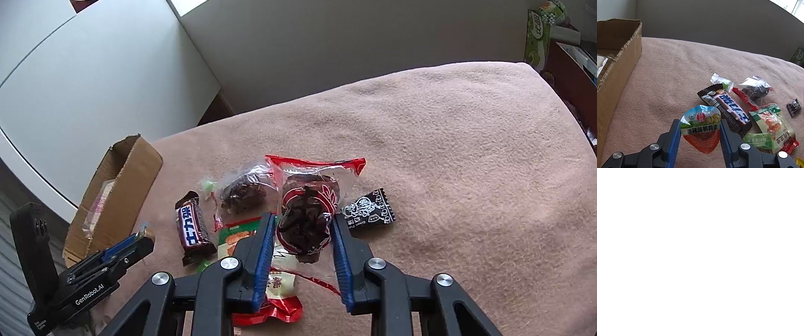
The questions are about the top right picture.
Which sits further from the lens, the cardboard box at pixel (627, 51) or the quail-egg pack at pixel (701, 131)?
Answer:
cardboard box
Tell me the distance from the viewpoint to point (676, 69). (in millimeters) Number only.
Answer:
211
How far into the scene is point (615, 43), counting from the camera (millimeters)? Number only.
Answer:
197
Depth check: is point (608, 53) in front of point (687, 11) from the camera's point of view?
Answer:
Yes
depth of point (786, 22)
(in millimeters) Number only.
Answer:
608
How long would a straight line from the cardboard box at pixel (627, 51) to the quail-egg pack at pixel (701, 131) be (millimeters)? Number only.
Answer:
125
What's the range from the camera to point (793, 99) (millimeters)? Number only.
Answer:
237
